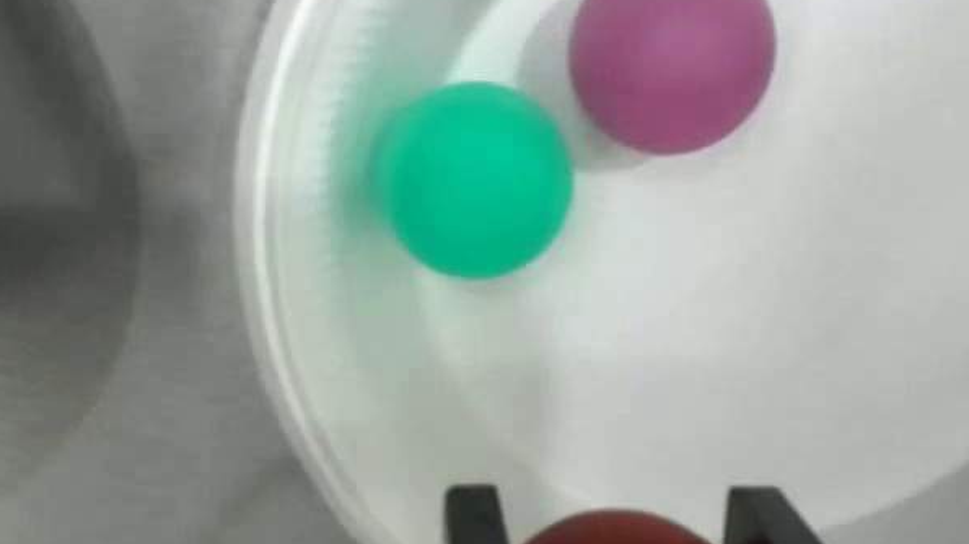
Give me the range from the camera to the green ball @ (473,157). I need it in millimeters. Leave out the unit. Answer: 241
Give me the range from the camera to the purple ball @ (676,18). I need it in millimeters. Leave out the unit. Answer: 219
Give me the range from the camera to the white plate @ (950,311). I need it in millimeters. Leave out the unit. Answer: 281
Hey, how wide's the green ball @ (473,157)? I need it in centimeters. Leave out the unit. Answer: 3.9
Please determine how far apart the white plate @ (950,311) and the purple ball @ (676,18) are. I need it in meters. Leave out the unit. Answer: 0.112
